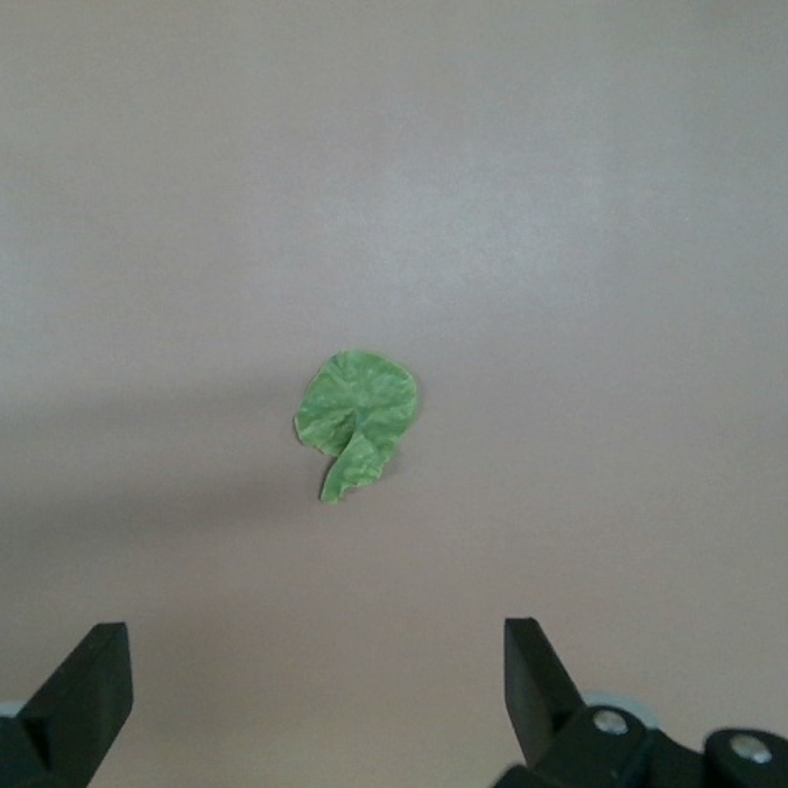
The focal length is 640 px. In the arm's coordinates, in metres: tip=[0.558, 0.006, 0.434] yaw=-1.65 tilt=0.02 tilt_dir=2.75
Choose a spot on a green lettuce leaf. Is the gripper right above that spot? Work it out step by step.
Green lettuce leaf: pixel (354, 415)
Going straight down, the gripper lands at: (347, 398)
Offset right in the picture ≈ 0.006 m
Offset up in the picture ≈ -0.016 m
Picture right, in the arm's axes = (cos(yaw), sin(yaw)) = (cos(-1.65), sin(-1.65)) = (-0.079, -0.997)
Picture up, in the arm's axes = (-sin(yaw), cos(yaw)) = (0.997, -0.079)
Move = offset right * picture right + offset up * picture up = 0.006 * (-0.079, -0.997) + (-0.016) * (0.997, -0.079) = (-0.016, -0.005) m
New position = tip + move = (0.558, 0.006) + (-0.016, -0.005) = (0.542, 0.001) m
Length of the move = sqrt((-0.016)^2 + (-0.005)^2) = 0.017 m
Lined up (within 0.02 m)? 0.017 < 0.02, so yes
